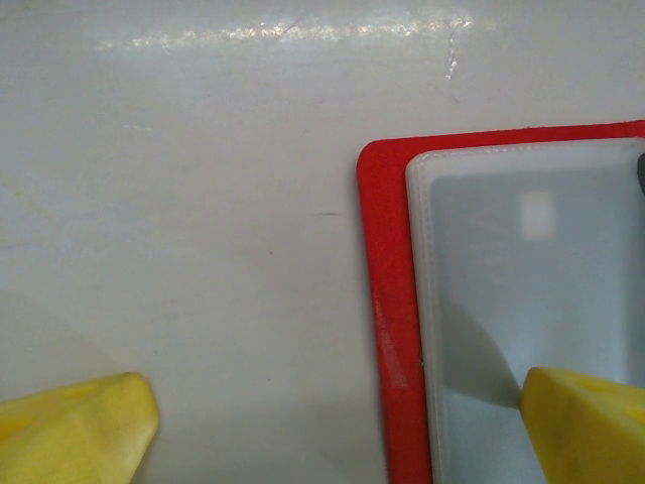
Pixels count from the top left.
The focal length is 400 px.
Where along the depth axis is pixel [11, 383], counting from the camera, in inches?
3.5 in
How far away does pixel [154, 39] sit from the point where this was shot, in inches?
3.7 in
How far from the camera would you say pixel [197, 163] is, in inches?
3.7 in
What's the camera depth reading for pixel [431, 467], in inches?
3.8 in
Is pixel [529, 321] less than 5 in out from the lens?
yes
